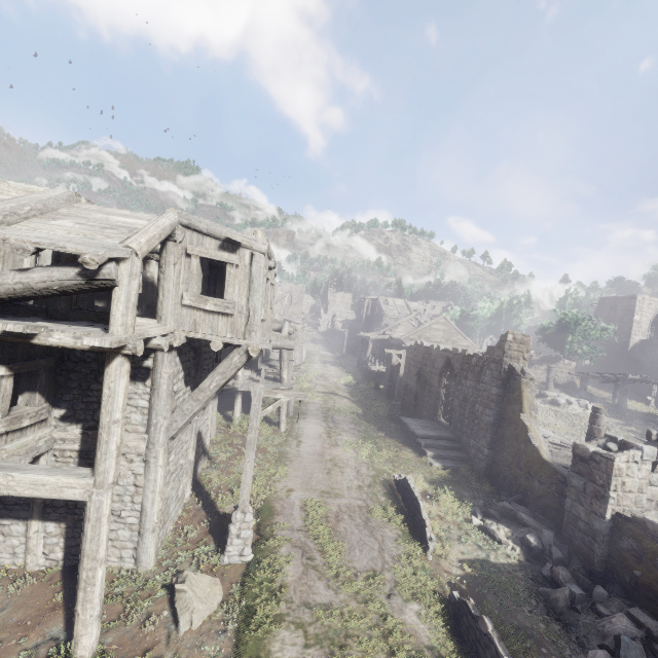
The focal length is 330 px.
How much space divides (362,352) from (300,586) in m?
33.6

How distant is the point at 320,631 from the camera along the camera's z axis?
23.9 ft

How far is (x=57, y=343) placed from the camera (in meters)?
6.05

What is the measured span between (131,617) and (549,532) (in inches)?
484

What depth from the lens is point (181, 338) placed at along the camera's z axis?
8438mm

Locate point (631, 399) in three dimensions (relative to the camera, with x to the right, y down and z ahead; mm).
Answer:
(30054, 6990, 32656)

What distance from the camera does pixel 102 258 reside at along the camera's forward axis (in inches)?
230

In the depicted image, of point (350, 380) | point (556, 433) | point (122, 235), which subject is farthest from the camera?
point (350, 380)

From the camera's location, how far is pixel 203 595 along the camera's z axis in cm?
773

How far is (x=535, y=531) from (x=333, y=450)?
8.28 m

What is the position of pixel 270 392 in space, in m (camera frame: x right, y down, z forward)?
(-1.63, 1.77, 9.22)

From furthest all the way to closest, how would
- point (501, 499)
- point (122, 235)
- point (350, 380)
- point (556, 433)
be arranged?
point (350, 380)
point (556, 433)
point (501, 499)
point (122, 235)

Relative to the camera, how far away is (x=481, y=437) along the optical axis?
15734 millimetres

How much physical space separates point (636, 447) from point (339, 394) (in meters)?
19.2

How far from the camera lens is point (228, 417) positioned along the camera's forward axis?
1869 centimetres

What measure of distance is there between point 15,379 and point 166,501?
16.0ft

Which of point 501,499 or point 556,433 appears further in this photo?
point 556,433

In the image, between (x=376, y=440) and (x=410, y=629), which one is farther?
(x=376, y=440)

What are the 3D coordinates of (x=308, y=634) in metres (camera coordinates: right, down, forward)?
(-0.44, 6.69, 7.19)

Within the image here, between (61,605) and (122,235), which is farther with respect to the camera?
(61,605)

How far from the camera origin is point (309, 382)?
1181 inches

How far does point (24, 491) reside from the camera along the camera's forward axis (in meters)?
6.03

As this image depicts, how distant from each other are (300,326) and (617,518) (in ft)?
113
